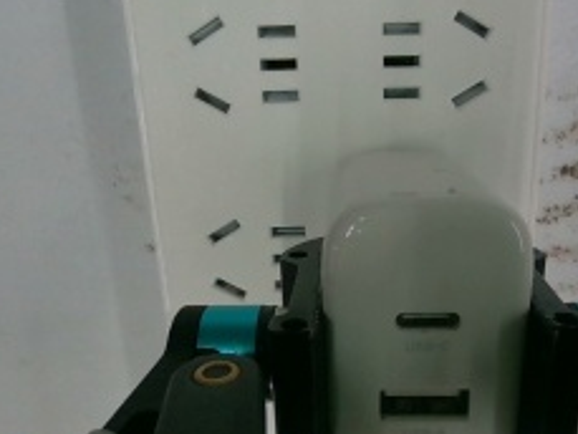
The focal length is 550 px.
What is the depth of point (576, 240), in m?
0.155
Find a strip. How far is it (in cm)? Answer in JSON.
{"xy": [334, 99], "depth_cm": 11.5}
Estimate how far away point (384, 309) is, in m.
0.082
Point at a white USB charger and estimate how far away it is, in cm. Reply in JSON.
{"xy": [422, 364], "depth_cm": 8.5}
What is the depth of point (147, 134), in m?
0.116
